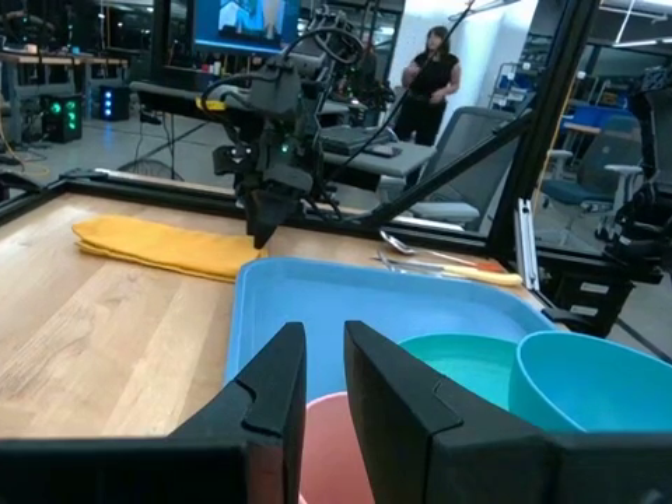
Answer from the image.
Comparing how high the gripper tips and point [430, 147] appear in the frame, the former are lower.
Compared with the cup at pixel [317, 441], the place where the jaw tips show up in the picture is higher.
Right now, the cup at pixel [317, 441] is 108 mm from the gripper tips.
